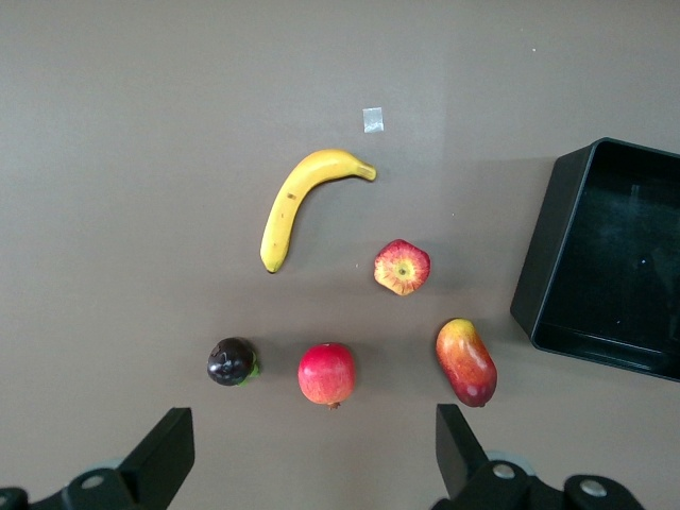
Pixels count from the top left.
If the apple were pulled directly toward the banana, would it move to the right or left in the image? Left
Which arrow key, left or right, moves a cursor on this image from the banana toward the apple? Right
